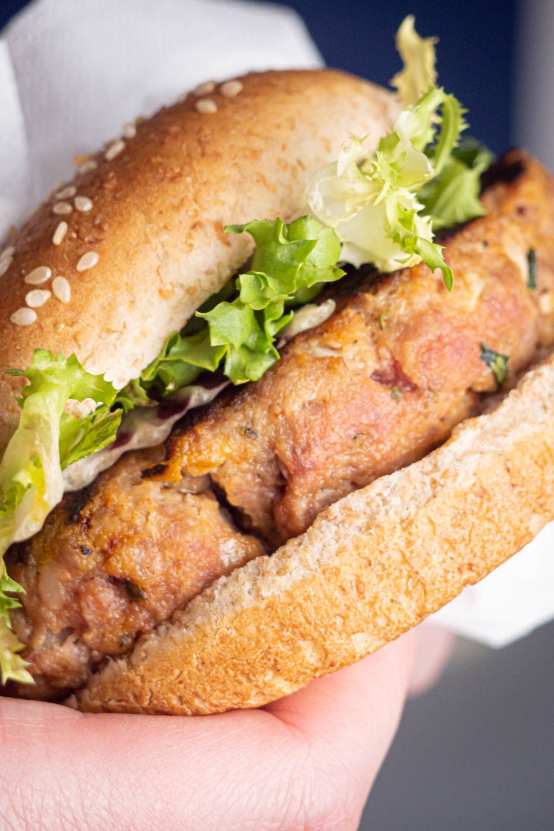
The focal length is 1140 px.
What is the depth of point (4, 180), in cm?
24.9
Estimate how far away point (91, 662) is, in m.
0.208
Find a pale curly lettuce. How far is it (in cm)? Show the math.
Location: (402, 177)
Opposite edges: (374, 264), (432, 40)
Span in the image = sqrt((432 - 374)^2 + (264 - 40)^2) = 231 px
Real span: about 4.1 cm
Depth = focal length * real span / span in the image = 1140 * 4.1 / 231 = 20.2 cm
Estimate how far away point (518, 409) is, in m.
0.203
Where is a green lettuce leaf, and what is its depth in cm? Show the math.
Location: (247, 307)
Opposite edges: (118, 399), (329, 227)
Span in the image = sqrt((329 - 118)^2 + (399 - 227)^2) = 272 px
Real span: about 4.7 cm
Depth = focal length * real span / span in the image = 1140 * 4.7 / 272 = 19.7 cm
